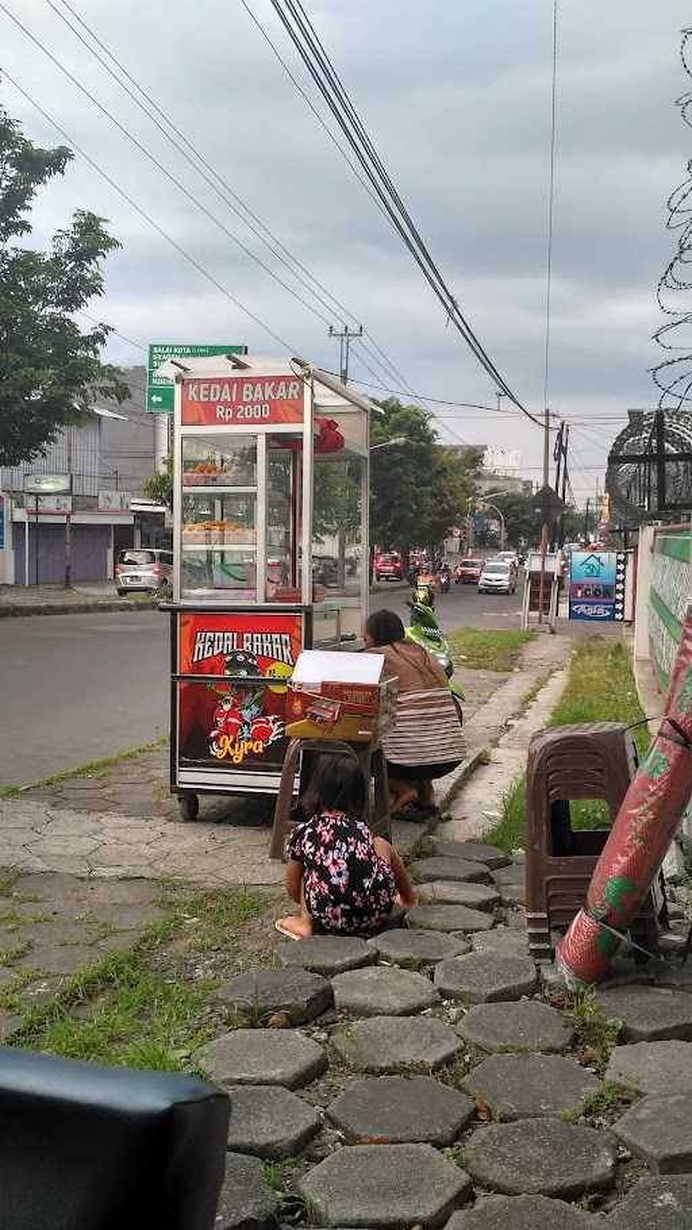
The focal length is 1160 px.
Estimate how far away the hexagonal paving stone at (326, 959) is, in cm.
430.9
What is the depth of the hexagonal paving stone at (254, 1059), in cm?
340.0
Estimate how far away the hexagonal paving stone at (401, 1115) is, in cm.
310.7
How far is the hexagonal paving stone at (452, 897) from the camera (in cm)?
515.2
